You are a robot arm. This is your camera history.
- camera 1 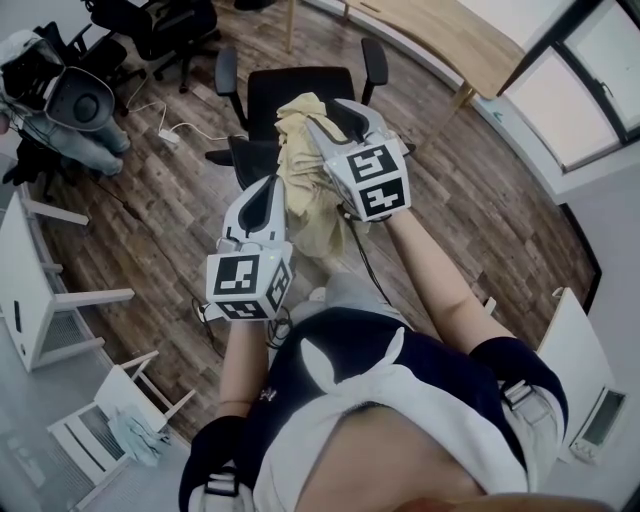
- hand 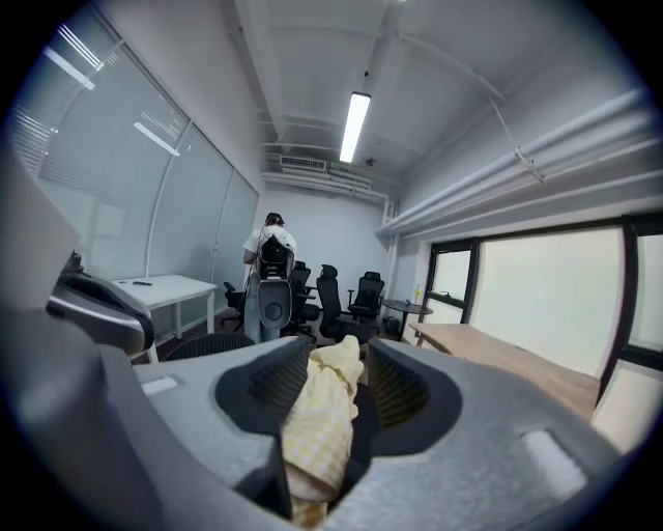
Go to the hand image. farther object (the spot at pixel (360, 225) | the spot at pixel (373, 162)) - The spot at pixel (360, 225).
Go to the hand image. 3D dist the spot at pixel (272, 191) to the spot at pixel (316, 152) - 5 feet.
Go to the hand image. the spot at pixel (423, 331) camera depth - 4 feet.
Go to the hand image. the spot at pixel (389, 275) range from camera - 12 feet.
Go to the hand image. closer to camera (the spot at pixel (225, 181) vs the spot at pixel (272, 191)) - The spot at pixel (225, 181).
